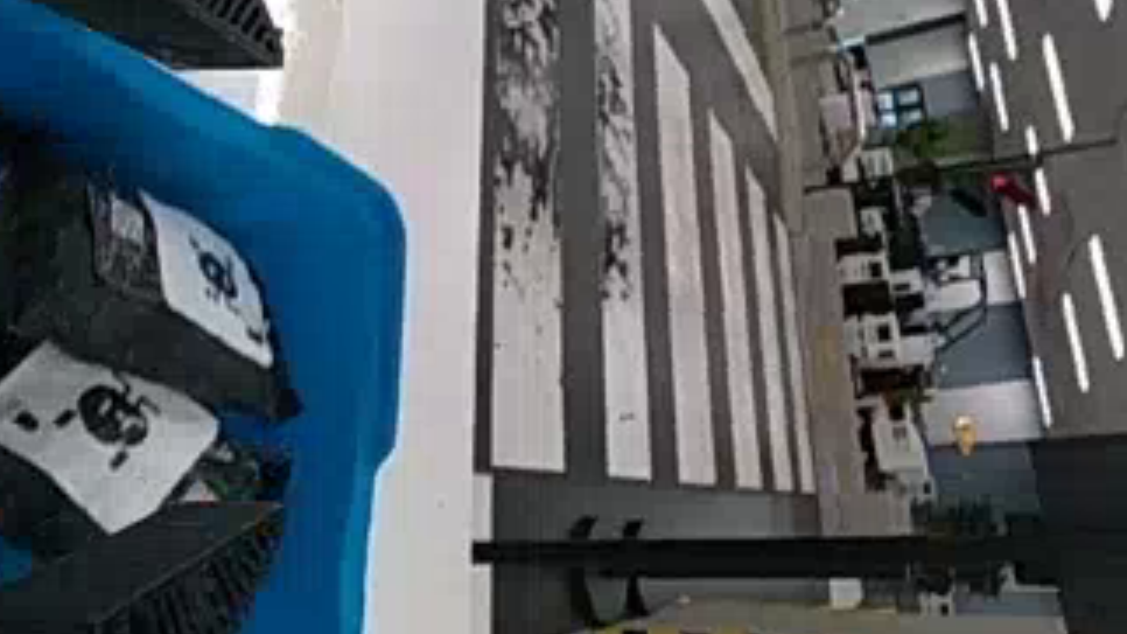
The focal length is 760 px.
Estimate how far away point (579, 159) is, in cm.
271.1
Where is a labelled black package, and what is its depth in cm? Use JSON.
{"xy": [110, 274], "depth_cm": 21.5}
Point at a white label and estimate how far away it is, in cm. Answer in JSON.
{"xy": [103, 429], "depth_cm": 23.7}
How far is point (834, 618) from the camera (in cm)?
224.5
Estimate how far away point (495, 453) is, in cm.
193.5
